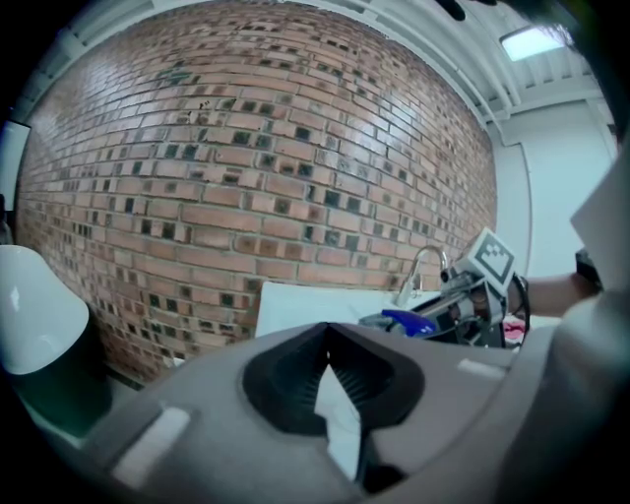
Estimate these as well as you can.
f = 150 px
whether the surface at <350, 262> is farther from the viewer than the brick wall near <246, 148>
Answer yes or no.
yes
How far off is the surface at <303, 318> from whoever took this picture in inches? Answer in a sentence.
It's 14.8 in away.
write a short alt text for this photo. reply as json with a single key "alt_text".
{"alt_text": "fisheye view from a gripper in a room with a brick wall, with another gripper off to the right"}
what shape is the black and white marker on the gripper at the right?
square
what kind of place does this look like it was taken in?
it looks like an indoor room with a brick wall, a white ceiling and a sink area.
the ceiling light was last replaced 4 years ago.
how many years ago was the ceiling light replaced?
the ceiling light was replaced 4 years ago.
